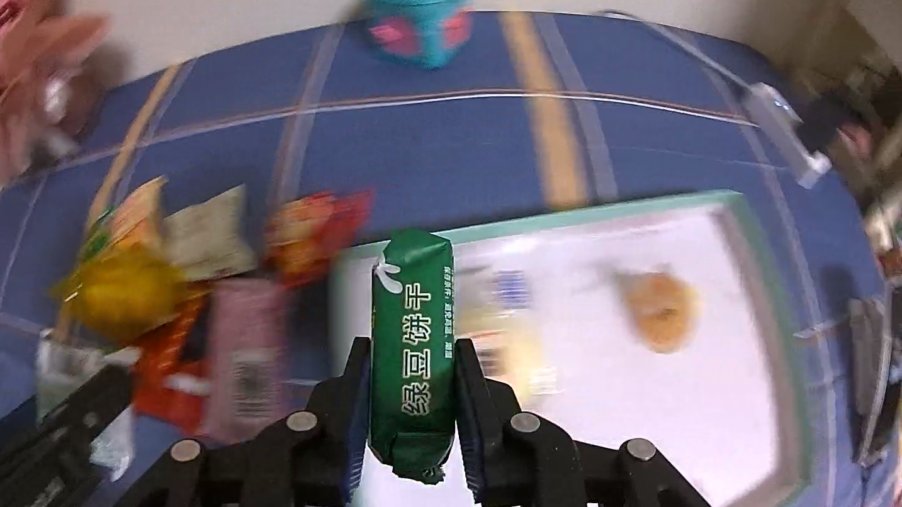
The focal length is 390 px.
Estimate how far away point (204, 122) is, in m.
0.347
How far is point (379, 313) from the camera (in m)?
0.107
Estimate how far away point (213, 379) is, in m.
0.205
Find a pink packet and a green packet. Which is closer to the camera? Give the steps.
Pink packet: pixel (248, 307), depth ~ 21.7 cm
Green packet: pixel (413, 409), depth ~ 9.7 cm
Comparison: 9.7 < 21.7
Answer: green packet
